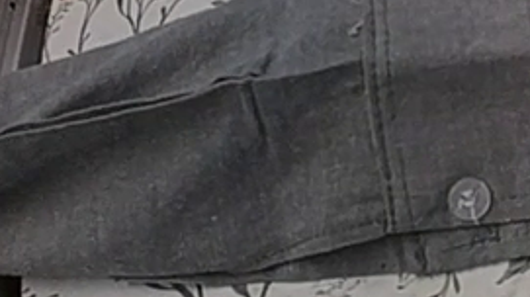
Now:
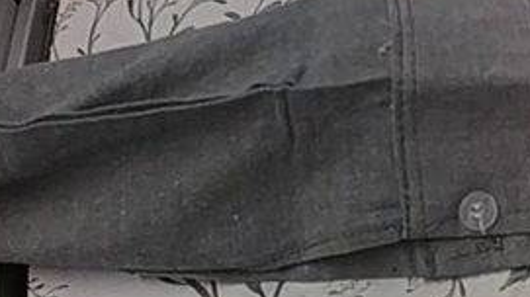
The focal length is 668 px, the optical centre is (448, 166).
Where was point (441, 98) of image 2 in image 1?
[419, 79]
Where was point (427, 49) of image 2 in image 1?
[402, 27]
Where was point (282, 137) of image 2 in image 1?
[253, 132]
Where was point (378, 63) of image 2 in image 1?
[348, 46]
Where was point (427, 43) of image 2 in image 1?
[402, 21]
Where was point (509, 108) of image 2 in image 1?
[496, 85]
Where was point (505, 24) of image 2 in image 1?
out of view
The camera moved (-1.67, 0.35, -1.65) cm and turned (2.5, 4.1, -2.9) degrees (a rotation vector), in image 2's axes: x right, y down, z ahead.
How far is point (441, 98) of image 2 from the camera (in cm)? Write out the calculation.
Same point in image 1: (419, 79)
Lens distortion: small
With the camera's turn undone = (419, 79) rotated by (-2.5, -4.1, 2.9) degrees = (375, 106)
Disparity in x = 375 - 441 = -66 px
Pixels from centre = 375 - 448 = -73 px
Depth = (focal length × move right - pixels from centre × move ahead) / disparity = (668 × (-1.67) - (-73) × (-1.65)) / (-66) = (-1115.56 - 120.45) / (-66) = -1236.01 / (-66) = 18.7 cm
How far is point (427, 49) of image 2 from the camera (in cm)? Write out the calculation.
Same point in image 1: (402, 27)
Lens distortion: small
With the camera's turn undone = (402, 27) rotated by (-2.5, -4.1, 2.9) degrees = (361, 53)
Disparity in x = 361 - 427 = -66 px
Pixels from centre = 361 - 448 = -87 px
Depth = (focal length × move right - pixels from centre × move ahead) / disparity = (668 × (-1.67) - (-87) × (-1.65)) / (-66) = (-1115.56 - 143.55) / (-66) = -1259.11 / (-66) = 19.1 cm
